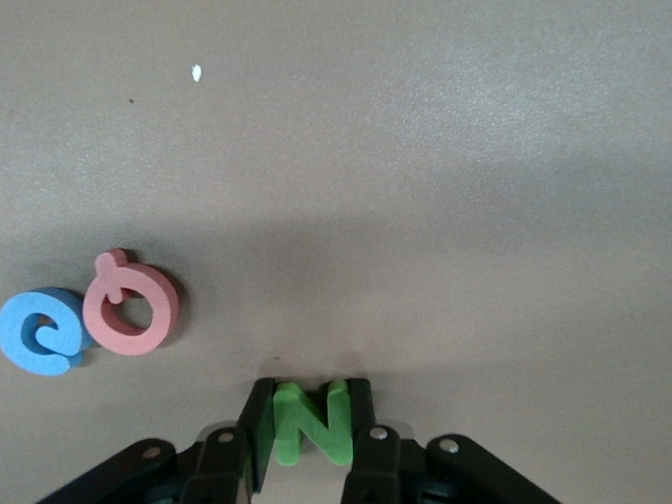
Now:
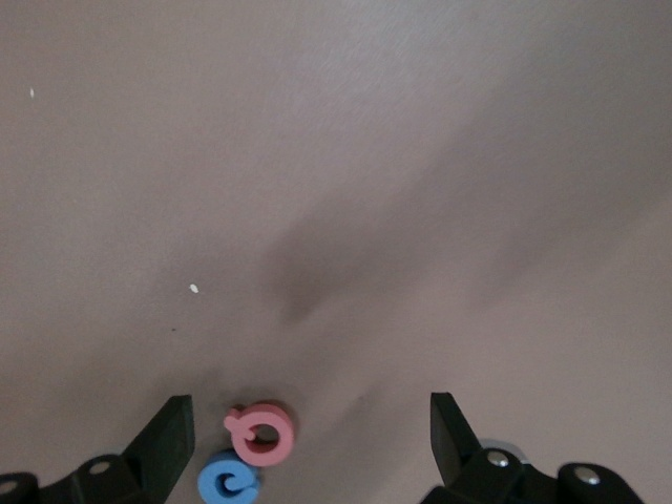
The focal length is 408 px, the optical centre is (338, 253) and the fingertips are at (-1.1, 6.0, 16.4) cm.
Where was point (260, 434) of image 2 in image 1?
[129, 306]
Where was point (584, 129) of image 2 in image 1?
out of view
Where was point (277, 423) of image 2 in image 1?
[159, 308]
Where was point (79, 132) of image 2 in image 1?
out of view
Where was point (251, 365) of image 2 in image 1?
[186, 218]
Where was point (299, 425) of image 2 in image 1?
[183, 332]
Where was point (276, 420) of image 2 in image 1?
[161, 303]
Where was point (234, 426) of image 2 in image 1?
[106, 271]
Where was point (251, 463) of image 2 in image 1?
[90, 330]
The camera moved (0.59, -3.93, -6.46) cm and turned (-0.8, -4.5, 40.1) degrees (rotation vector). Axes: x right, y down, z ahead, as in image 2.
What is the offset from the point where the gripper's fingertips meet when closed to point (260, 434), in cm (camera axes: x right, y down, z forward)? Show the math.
Match in image 1: (129, 306)
Lens distortion: small
Corrected for the turn = (129, 306) rotated by (0.8, 4.5, -40.1) degrees = (244, 407)
Parallax in y = 407 - 434 = -27 px
Pixels from centre = 407 - 253 = 154 px
Depth = (focal length * move down - pixels from centre * move ahead) / parallax = (408 * (-3.93) - 154 * (-6.46)) / (-27) = (-1603.44 - (-994.84)) / (-27) = -608.6 / (-27) = 22.5 cm
Right of the camera = (x - centre x) * depth / focal length = (260 - 338) * 22.5 / 408 = -4.3 cm
Down from the camera = (y - centre y) * depth / focal length = (434 - 253) * 22.5 / 408 = 10.0 cm
Offset = (right, down, depth) - fingertips = (-4.3, 10.0, 22.5) - (-1.1, 6.0, 16.4) = (-3.2, 4.0, 6.1) cm
Would closing now pinch that exact spot? no
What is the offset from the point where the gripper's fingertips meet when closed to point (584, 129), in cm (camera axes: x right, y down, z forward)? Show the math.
Match in image 1: out of view, so can't triangulate
Estimated depth ~ 20.0 cm
Right of the camera ~ 12.2 cm
Down from the camera ~ -6.2 cm
Offset = (right, down, depth) - fingertips = (12.2, -6.2, 20.0) - (-1.1, 6.0, 16.4) = (13.3, -12.2, 3.6) cm
Would closing now pinch that exact spot? no
